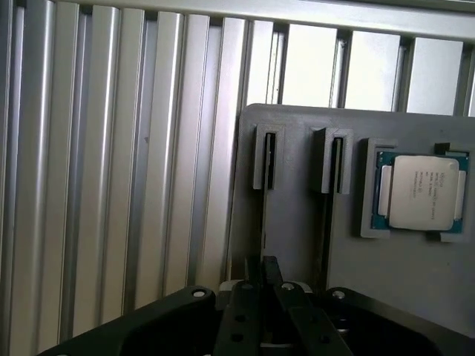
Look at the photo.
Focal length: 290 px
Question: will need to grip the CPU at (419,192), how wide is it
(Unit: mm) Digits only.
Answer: 52

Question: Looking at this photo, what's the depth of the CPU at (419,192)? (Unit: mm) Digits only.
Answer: 166

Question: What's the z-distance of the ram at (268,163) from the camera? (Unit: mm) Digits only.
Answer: 159

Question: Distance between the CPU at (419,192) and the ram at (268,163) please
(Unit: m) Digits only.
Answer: 0.089

